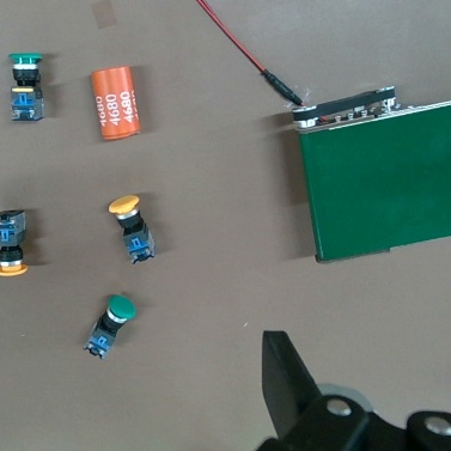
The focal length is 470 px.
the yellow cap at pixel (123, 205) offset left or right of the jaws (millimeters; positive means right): -32
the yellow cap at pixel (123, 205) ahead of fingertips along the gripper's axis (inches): 15.5
